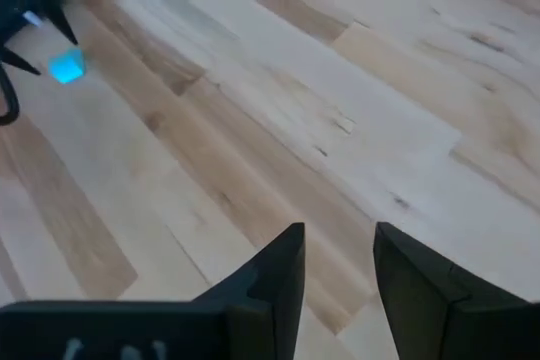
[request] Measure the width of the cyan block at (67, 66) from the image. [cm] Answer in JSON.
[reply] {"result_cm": 4.0}
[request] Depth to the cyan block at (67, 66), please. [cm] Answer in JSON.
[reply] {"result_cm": 37.2}
